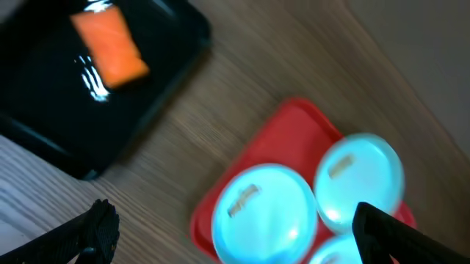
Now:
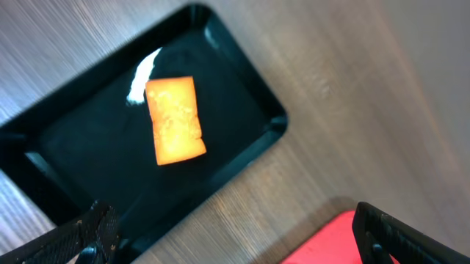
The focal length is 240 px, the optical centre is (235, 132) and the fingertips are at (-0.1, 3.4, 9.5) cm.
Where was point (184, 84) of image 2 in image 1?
[111, 12]
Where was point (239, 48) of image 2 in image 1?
out of view
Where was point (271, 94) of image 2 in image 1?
[188, 3]
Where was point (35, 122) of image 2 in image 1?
out of view
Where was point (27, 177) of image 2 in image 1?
out of view
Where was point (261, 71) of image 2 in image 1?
out of view
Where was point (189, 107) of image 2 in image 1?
[121, 32]
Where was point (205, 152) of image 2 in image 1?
[148, 70]
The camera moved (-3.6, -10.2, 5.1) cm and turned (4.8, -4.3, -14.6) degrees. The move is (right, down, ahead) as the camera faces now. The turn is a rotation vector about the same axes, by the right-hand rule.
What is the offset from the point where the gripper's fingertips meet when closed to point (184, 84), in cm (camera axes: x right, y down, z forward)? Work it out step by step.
Same point in image 1: (111, 12)
Lens distortion: small
Without the rotation = (111, 12) rotated by (-4.8, 4.3, 14.6) degrees = (166, 16)
Disparity in y = 16 - 84 = -68 px
Pixels from centre = 16 - 132 = -116 px
Depth = (focal length * move down - pixels from centre * move ahead) / disparity = (240 * (-10.2) - (-116) * 5.1) / (-68) = (-2448 - (-591.6)) / (-68) = -1856.4 / (-68) = 27.3 cm
Right of the camera = (x - centre x) * depth / focal length = (184 - 235) * 27.3 / 240 = -5.8 cm
Down from the camera = (y - centre y) * depth / focal length = (84 - 132) * 27.3 / 240 = -5.5 cm
From the fingertips = (right, down, depth) - fingertips = (-5.8, -5.5, 27.3) - (-0.1, 3.4, 9.5) = (-5.7, -8.9, 17.8) cm
Between the fingers? no
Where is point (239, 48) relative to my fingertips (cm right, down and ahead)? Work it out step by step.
Same point in image 1: out of view, so can't triangulate
Depth by eye ~ 27.7 cm
Right of the camera = (x - centre x) * depth / focal length = (239 - 235) * 27.7 / 240 = 0.5 cm
Down from the camera = (y - centre y) * depth / focal length = (48 - 132) * 27.7 / 240 = -9.7 cm
From the fingertips = (right, down, depth) - fingertips = (0.5, -9.7, 27.7) - (-0.1, 3.4, 9.5) = (0.6, -13.1, 18.2) cm
Between the fingers? no
